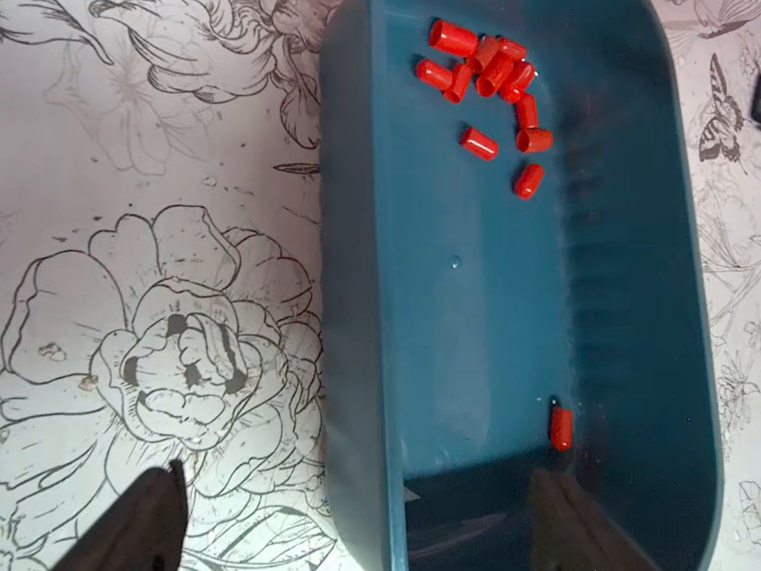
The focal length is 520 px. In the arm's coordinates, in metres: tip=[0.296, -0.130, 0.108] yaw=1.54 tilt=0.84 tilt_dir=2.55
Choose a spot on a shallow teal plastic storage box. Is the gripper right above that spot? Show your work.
Shallow teal plastic storage box: pixel (494, 301)
Going straight down, the gripper lands at: (214, 422)
Error right in the image ~ 0.128 m
Error up in the image ~ 0.041 m
Image right, in the arm's axes = (cos(yaw), sin(yaw)) = (cos(1.54), sin(1.54)) = (0.031, 1.000)
Image up, in the arm's axes = (-sin(yaw), cos(yaw)) = (-1.000, 0.031)
Move = error right * image right + error up * image up = 0.128 * (0.031, 1.000) + 0.041 * (-1.000, 0.031) = (-0.037, 0.129) m
Goal = tip + move = (0.296, -0.130) + (-0.037, 0.129) = (0.259, -0.001) m
Distance to move = sqrt((-0.037)**2 + 0.129**2) = 0.134 m
Lined up (within 0.02 m)? 0.134 >= 0.02, so no
